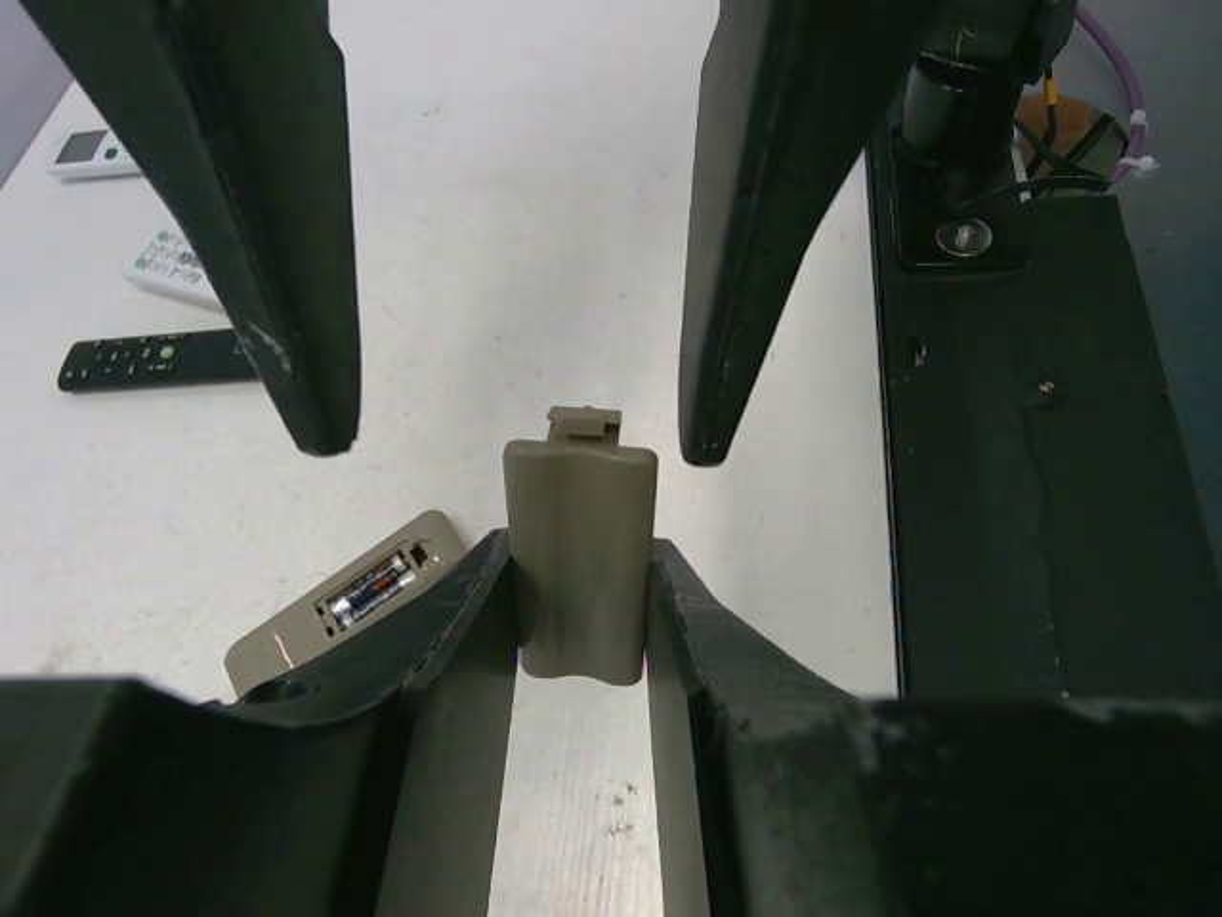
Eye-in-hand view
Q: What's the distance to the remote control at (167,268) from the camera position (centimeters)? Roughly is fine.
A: 51 centimeters
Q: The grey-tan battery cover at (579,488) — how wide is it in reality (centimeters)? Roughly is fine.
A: 2 centimeters
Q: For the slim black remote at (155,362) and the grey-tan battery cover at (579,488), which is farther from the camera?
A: the slim black remote
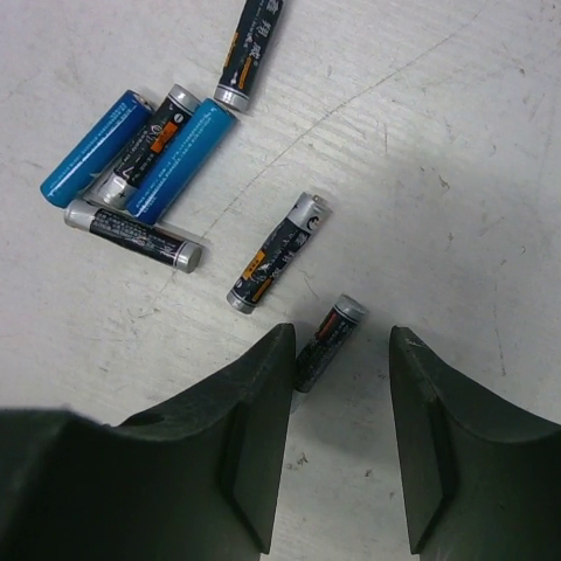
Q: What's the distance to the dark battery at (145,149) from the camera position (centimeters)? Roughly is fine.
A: 14 centimeters
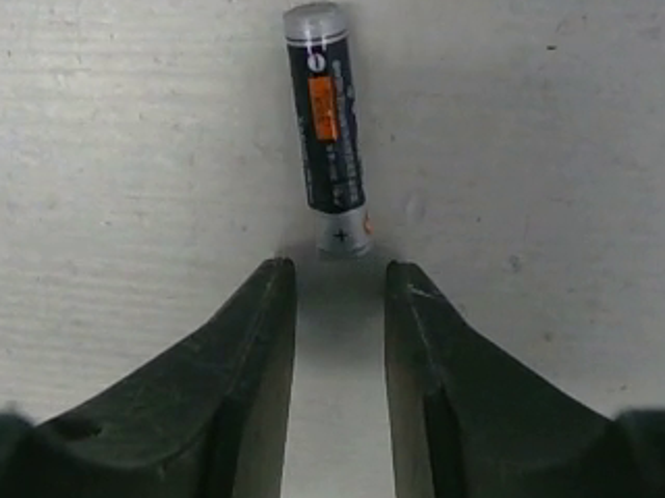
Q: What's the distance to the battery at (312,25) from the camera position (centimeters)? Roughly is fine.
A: 13 centimeters
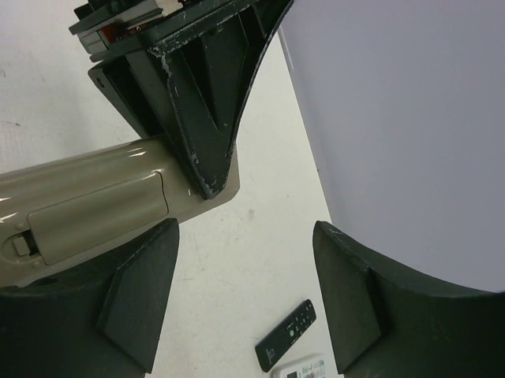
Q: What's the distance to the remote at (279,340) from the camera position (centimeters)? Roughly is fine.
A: 46 centimeters
